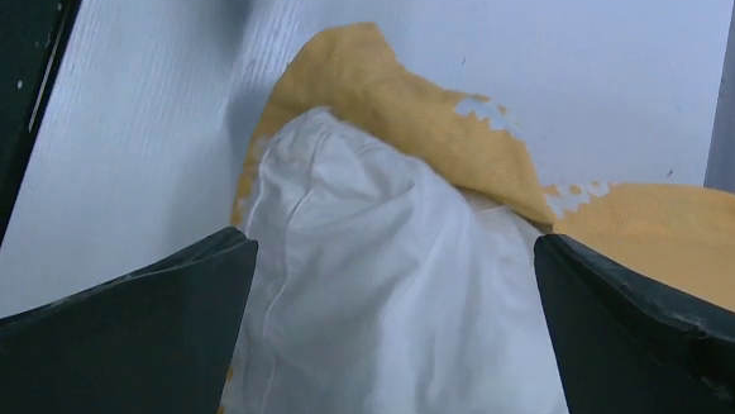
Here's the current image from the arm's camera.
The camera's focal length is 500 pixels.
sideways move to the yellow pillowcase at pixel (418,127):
Right: 1.1 cm
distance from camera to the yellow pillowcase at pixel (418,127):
26.0 cm
